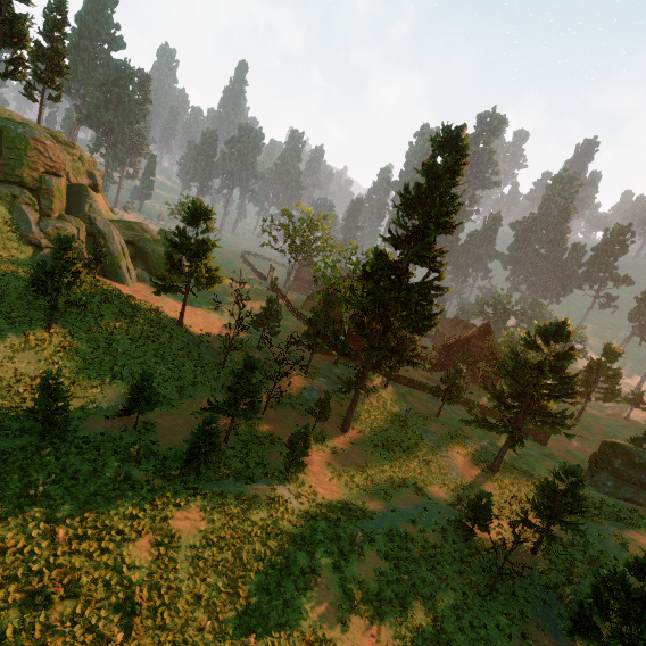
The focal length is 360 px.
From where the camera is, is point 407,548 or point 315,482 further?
point 315,482

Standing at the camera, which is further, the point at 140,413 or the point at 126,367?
the point at 126,367

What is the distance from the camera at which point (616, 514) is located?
2832 cm

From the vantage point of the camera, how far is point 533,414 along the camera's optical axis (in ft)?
95.8

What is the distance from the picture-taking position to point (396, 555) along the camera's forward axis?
19456 mm

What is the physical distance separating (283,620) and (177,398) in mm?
15995

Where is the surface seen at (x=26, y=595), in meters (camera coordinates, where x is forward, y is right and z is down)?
(10.01, -8.37, 7.68)

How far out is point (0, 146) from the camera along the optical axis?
28.6 m

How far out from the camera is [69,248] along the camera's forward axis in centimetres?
2104

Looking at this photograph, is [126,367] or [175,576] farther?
[126,367]

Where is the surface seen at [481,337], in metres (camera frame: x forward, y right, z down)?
(53.84, 22.93, 2.05)

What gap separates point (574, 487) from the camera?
21614 millimetres

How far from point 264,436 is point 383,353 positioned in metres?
10.6

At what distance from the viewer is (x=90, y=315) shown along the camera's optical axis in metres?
26.3

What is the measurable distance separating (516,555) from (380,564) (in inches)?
373

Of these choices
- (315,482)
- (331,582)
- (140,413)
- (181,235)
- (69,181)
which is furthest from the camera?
(69,181)

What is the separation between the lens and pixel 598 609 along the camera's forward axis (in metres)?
16.4

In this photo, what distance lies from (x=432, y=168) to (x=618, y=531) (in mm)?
28169

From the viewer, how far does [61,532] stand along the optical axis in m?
12.1

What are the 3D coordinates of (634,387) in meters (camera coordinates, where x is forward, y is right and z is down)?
(74.86, 61.56, 12.73)

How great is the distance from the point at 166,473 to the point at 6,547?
7377mm

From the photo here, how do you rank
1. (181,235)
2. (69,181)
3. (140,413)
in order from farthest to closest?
1. (69,181)
2. (181,235)
3. (140,413)

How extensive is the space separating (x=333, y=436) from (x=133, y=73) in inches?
3404
